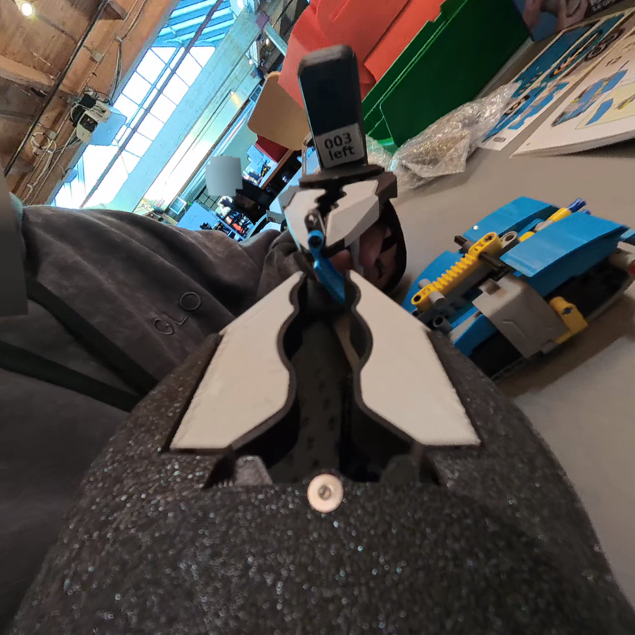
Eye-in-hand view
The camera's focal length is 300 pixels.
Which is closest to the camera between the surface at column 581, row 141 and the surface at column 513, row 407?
The surface at column 513, row 407

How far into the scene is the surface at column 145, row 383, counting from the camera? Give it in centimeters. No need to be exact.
24 cm

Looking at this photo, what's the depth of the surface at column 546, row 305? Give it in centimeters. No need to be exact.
14 cm

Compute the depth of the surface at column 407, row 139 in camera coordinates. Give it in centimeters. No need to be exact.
43 cm

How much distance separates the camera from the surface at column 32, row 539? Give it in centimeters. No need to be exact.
14 cm

